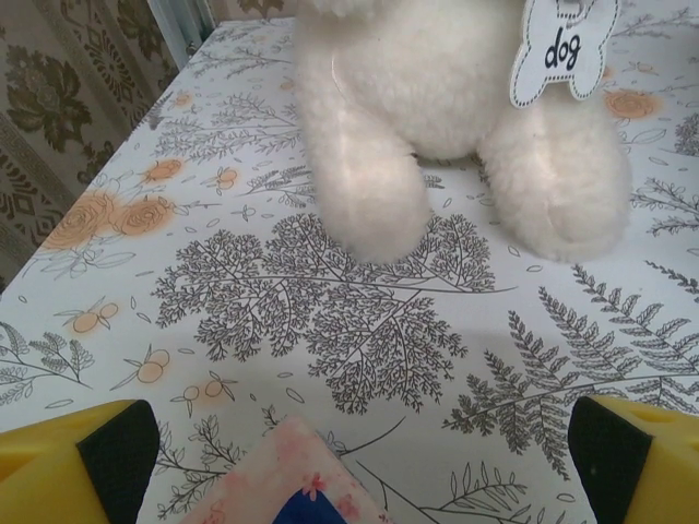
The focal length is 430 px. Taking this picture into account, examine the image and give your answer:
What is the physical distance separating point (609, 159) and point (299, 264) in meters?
0.136

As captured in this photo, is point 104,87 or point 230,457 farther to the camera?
point 104,87

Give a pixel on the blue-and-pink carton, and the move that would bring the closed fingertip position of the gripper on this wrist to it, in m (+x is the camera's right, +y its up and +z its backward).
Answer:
(289, 480), offset (-0.019, -0.026, -0.022)

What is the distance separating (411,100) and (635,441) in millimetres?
118

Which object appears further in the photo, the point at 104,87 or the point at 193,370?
the point at 104,87

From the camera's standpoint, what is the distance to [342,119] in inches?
6.42

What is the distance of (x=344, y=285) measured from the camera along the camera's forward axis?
18.9 centimetres

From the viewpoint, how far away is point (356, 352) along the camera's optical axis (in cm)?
16.8

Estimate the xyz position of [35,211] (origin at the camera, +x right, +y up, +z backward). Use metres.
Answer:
(-0.225, 0.037, -0.298)

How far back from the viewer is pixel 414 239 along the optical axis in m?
0.187

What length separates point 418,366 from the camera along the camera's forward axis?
0.161m

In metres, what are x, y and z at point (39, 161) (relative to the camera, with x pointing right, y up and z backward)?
(-0.224, 0.073, -0.301)

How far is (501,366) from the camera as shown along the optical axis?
6.19 inches

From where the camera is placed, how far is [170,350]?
18.0 cm

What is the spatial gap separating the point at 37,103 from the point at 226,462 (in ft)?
0.968

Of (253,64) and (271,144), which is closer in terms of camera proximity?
(271,144)

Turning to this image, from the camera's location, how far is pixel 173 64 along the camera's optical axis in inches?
16.88

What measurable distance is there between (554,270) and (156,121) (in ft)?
0.896
